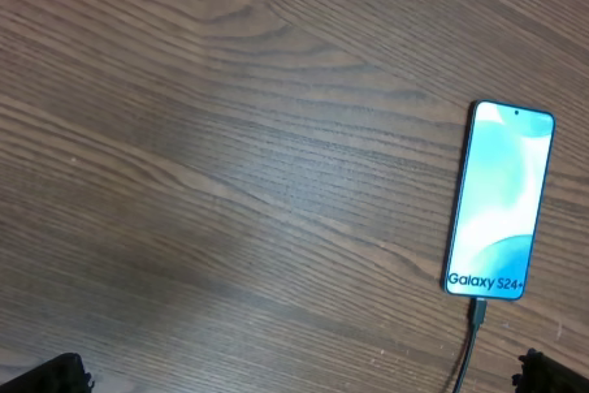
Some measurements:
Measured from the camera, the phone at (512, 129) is 33.7 centimetres away.
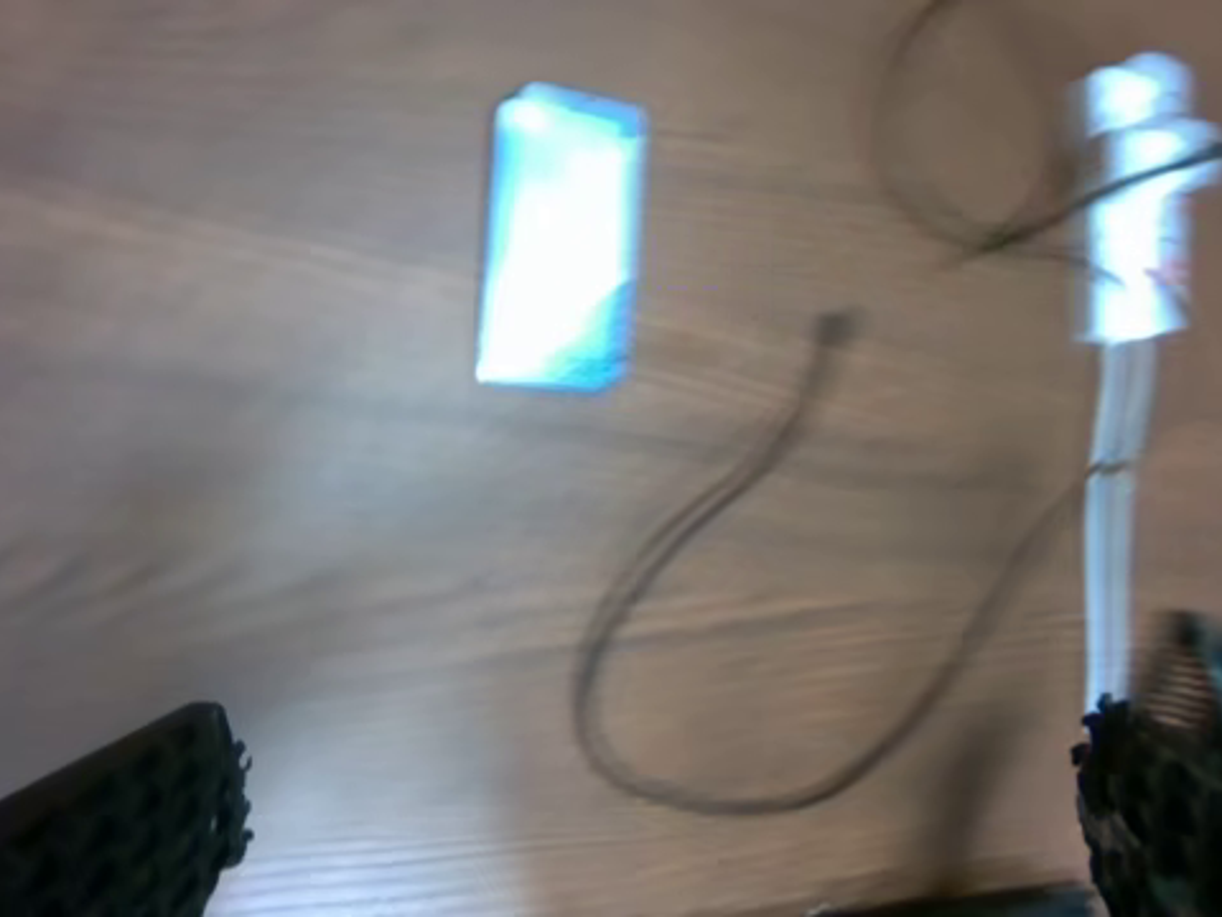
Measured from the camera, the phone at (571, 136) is 46.2 centimetres away.
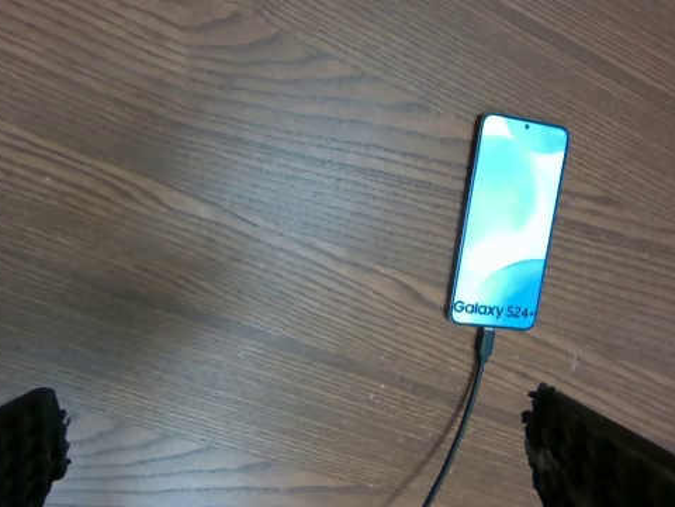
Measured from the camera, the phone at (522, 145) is 33.6 centimetres away.
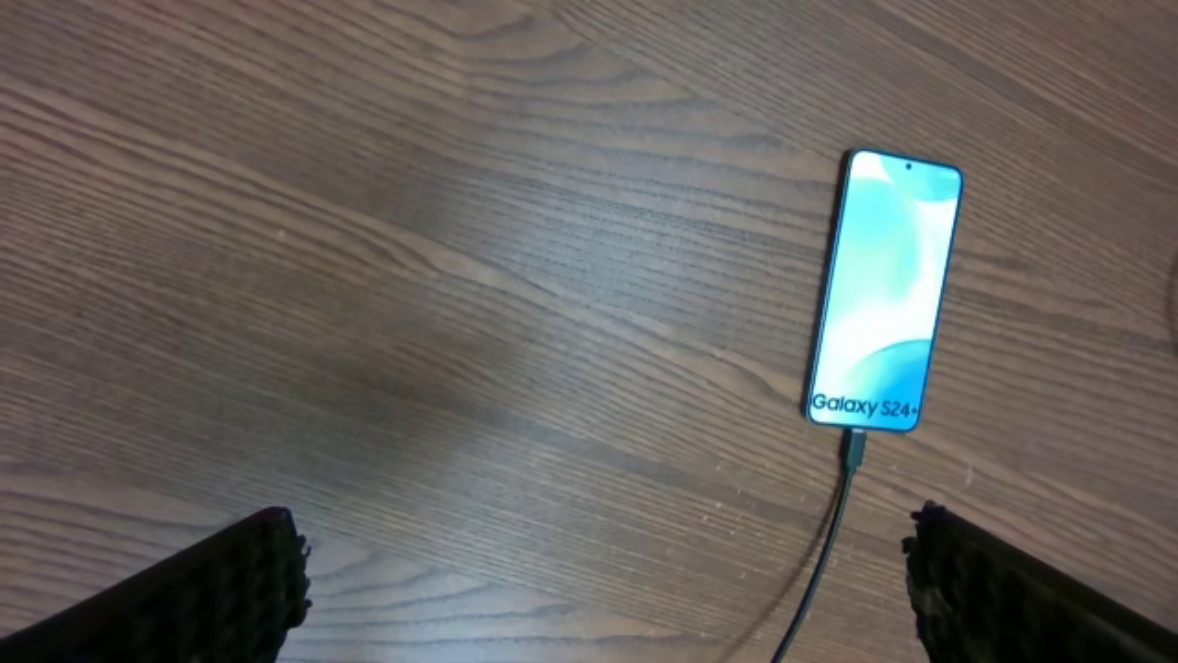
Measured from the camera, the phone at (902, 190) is 33.6 centimetres away.
